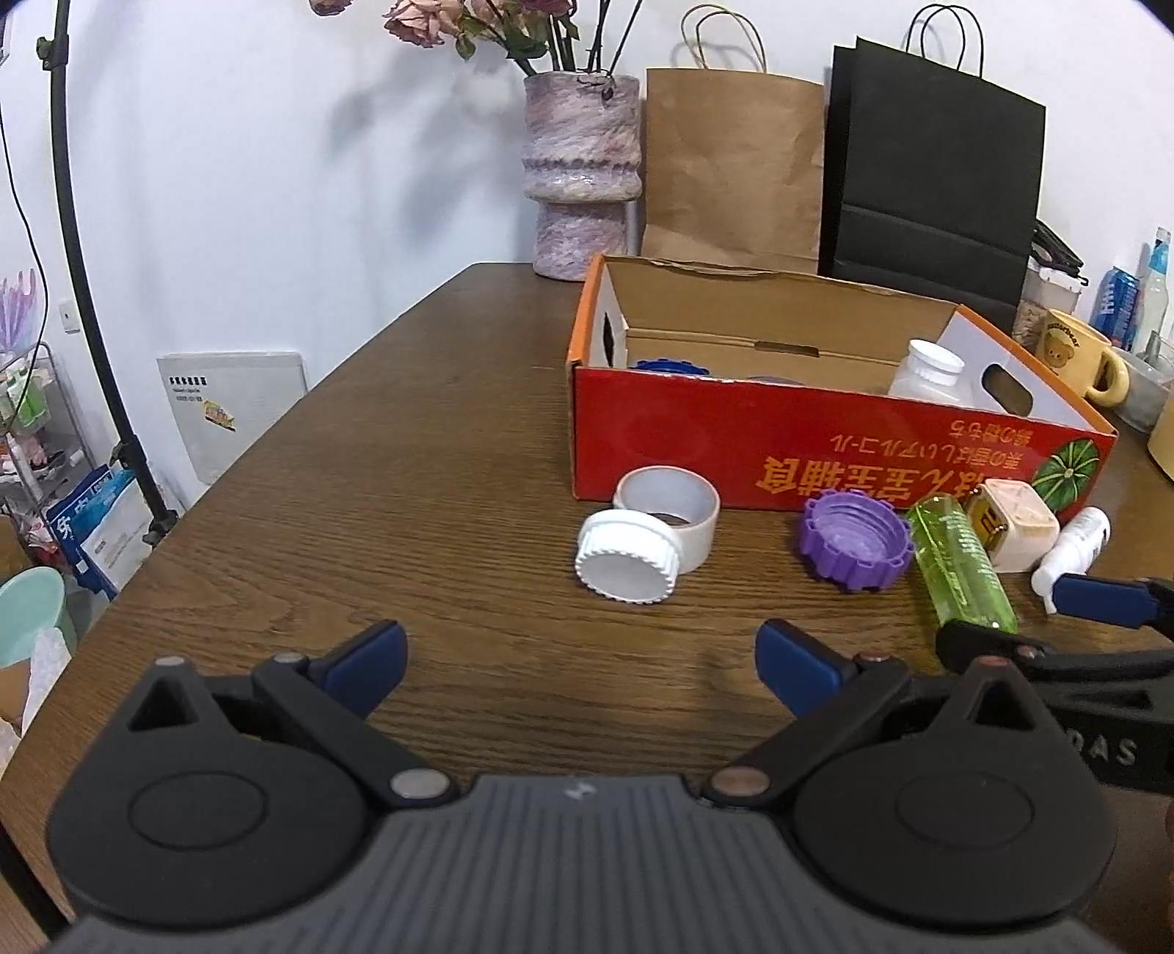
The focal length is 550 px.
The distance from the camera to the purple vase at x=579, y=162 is 19.6 inches.
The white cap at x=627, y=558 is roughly 1.5 inches across.
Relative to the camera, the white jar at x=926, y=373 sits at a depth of 11.9 inches.
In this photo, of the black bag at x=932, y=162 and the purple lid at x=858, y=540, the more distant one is the black bag.
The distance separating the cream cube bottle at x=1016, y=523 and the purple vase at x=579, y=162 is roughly 20.0 inches.
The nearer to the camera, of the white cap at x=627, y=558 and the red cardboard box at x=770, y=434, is the white cap.
